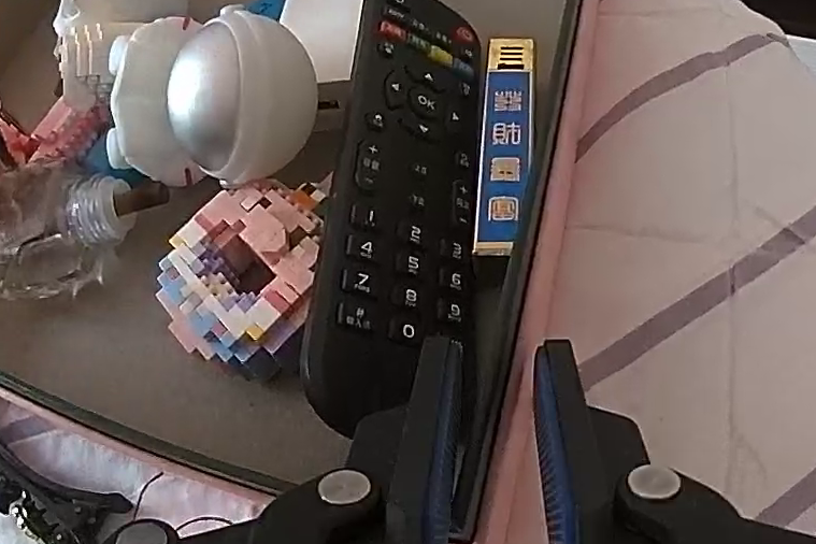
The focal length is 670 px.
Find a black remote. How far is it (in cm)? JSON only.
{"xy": [394, 282], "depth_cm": 15.8}
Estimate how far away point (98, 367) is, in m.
0.174
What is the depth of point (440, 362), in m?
0.106
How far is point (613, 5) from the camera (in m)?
0.247
